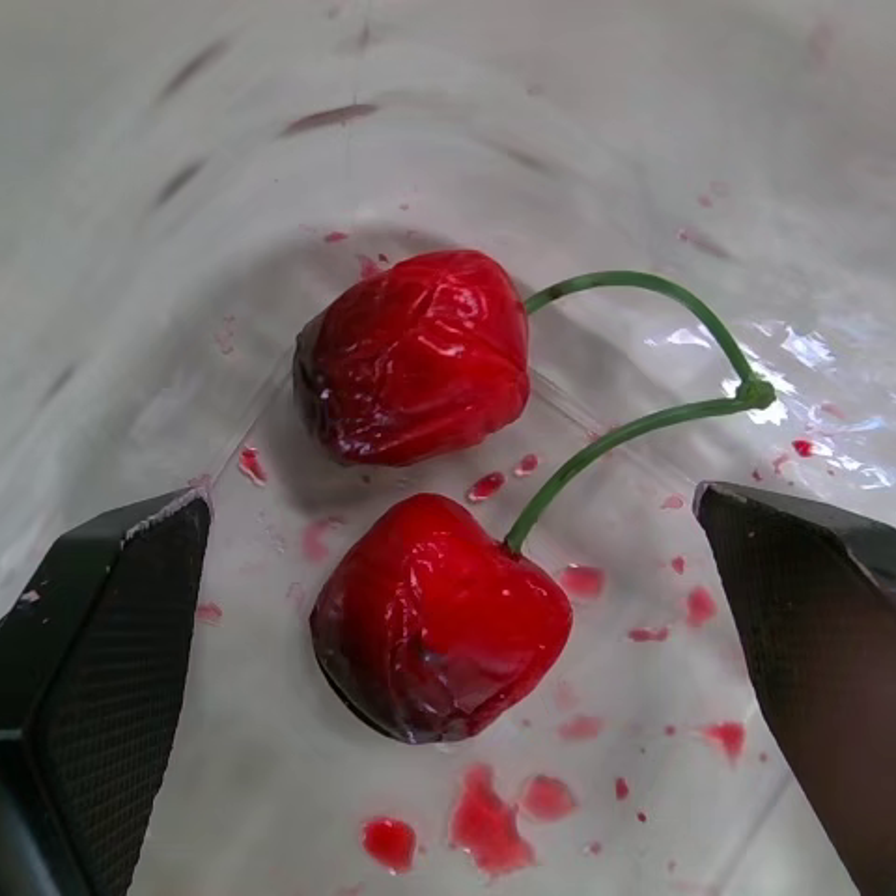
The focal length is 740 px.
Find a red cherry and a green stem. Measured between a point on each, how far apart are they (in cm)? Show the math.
Red cherry: at (439, 626), depth ≈ 9.1 cm
Green stem: at (755, 392), depth ≈ 11.1 cm
Gap in the image plane ≈ 5.8 cm
Depth gap = 11.1 − 9.1 = 2.0 cm
Straight-line distance = √(gap in the image plane² + depth gap²) = √(5.8² + 2.0²) = 6.1 cm
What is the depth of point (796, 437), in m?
0.113
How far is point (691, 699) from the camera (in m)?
0.111
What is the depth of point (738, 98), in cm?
10.9
